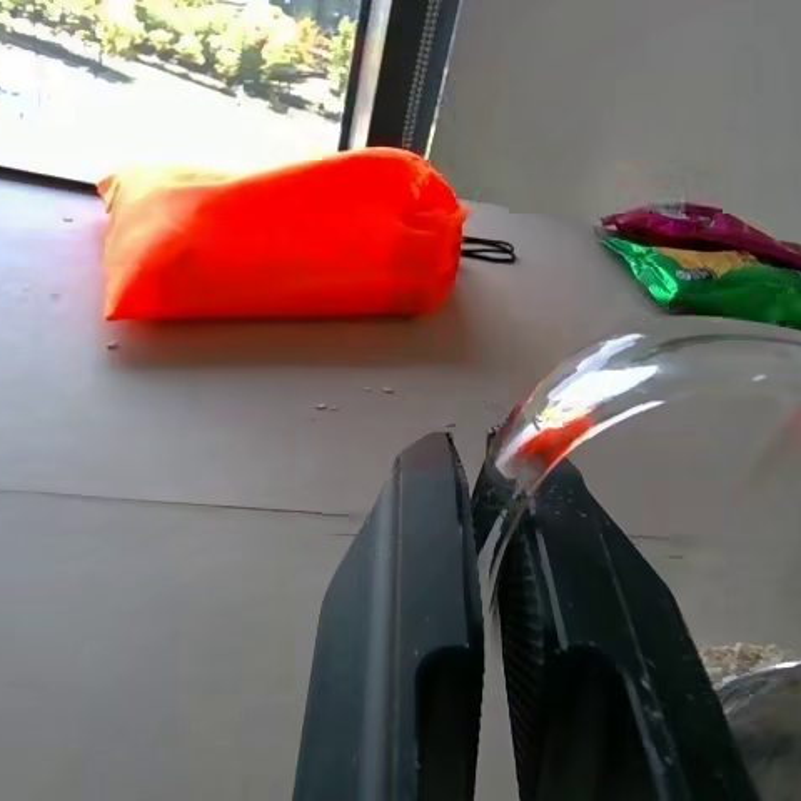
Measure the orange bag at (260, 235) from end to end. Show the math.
Real span ≈ 16.4 cm
Edge pixels: (105, 239), (460, 230)
Span in the image = sqrt((460 - 105)^2 + (239 - 230)^2) = 355 px
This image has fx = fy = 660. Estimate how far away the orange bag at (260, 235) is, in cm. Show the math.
Distance = focal length * real span / span in the image = 660 * 16.4 / 355 = 30.5 cm
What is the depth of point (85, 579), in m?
0.174
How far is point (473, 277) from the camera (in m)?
0.425
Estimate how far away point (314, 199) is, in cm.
28.8
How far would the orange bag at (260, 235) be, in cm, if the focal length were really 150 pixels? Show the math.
Distance = focal length * real span / span in the image = 150 * 16.4 / 355 = 6.9 cm
